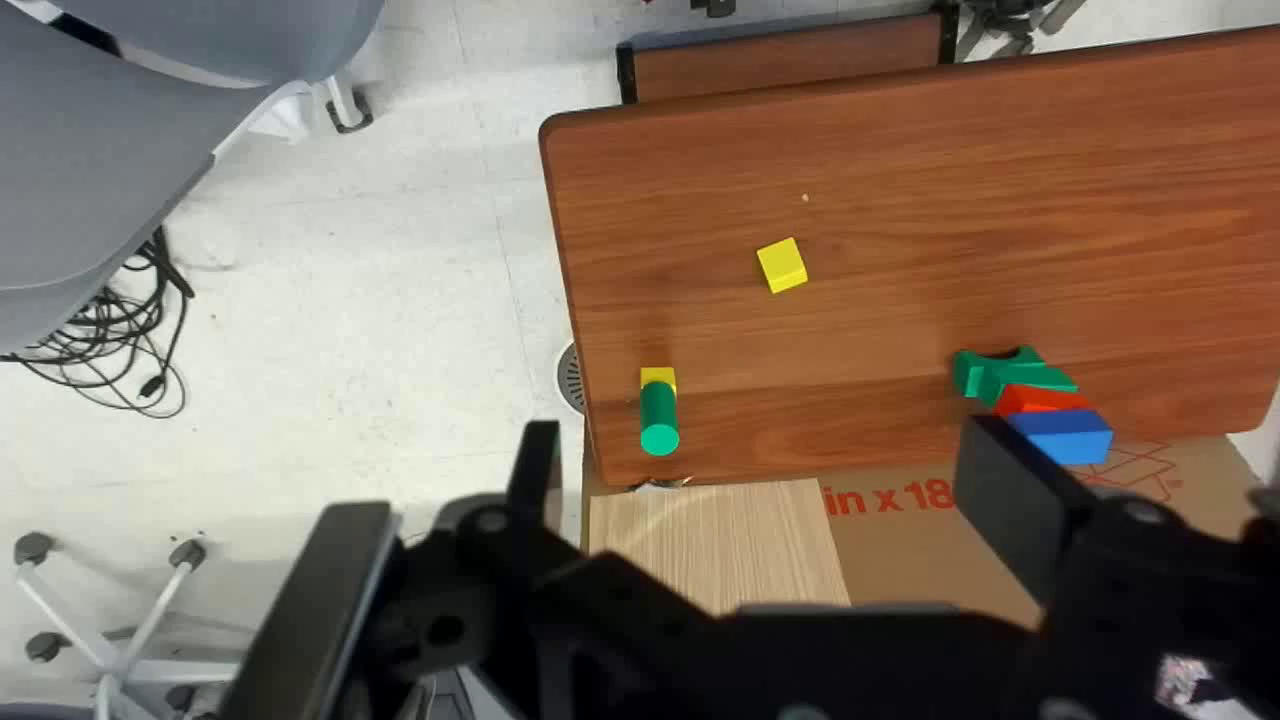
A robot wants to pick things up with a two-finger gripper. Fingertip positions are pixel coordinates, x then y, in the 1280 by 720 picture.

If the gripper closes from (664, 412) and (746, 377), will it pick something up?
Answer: No

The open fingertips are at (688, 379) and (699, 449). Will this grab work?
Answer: No

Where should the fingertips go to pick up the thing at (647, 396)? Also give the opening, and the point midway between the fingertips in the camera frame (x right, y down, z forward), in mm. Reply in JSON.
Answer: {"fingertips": [[615, 428], [704, 407]], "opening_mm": 74, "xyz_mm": [14, 45, 592]}

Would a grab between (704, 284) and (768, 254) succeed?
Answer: No

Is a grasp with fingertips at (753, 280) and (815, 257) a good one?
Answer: Yes

